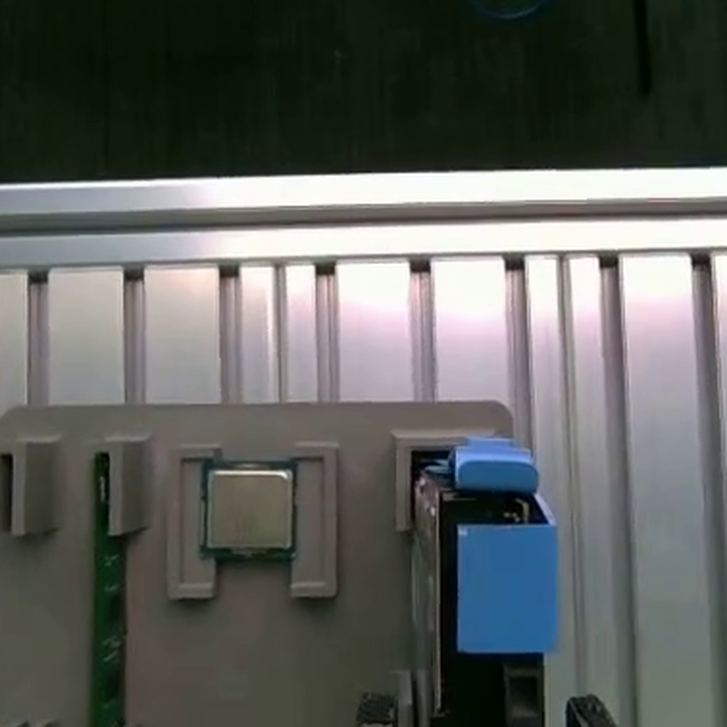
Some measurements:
(1) If the camera panned left, would the disk's distance from the centre of the view grow?
Options: yes | no
Solution: yes
(2) If a scanner read the photo column by column starting from the right, which would it reach first: the small silver chip at (250,506) or the disk?
Options: the small silver chip | the disk
Solution: the disk
(3) To get the small silver chip at (250,506) out of the picture by the longest sideways route, do I slide it left or right?
Options: right | left
Solution: right
